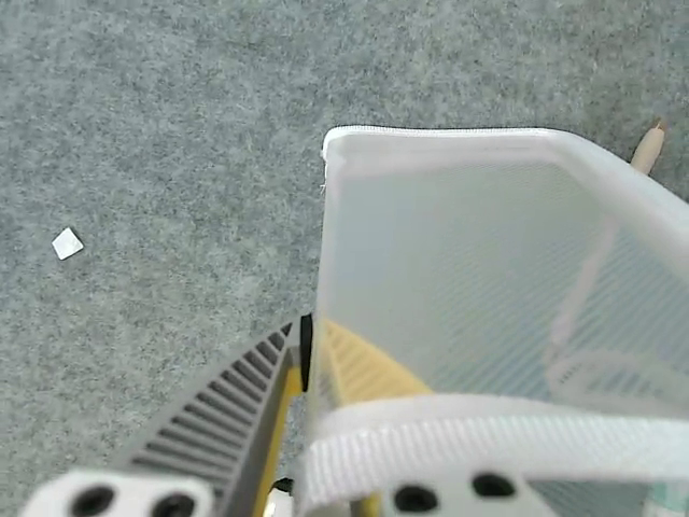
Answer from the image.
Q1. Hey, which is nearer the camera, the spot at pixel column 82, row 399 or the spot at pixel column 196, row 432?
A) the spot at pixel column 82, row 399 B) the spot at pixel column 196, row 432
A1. B

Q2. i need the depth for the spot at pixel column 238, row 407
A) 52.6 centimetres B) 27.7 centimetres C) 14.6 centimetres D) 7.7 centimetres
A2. D

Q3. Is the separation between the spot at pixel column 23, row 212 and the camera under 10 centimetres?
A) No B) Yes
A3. A

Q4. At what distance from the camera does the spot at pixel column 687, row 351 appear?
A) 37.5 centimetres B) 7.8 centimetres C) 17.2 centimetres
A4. C

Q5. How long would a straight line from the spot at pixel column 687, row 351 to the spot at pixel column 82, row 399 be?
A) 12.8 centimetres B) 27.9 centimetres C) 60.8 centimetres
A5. B

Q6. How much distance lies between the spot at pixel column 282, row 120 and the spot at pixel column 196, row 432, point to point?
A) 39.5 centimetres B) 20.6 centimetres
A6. B

